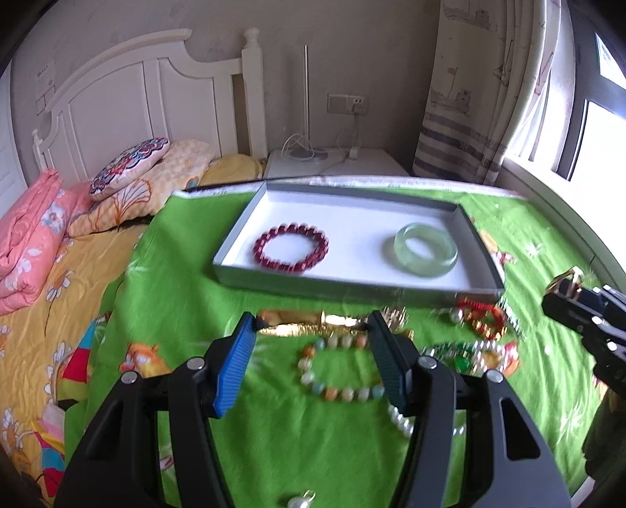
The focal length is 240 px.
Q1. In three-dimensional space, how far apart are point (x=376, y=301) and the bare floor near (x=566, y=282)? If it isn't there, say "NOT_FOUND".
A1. NOT_FOUND

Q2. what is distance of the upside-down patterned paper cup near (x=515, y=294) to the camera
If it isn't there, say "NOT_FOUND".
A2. NOT_FOUND

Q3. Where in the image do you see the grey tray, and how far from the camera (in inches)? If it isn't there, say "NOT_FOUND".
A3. (x=235, y=276), 8.5 inches

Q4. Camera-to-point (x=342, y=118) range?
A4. 35.9 inches

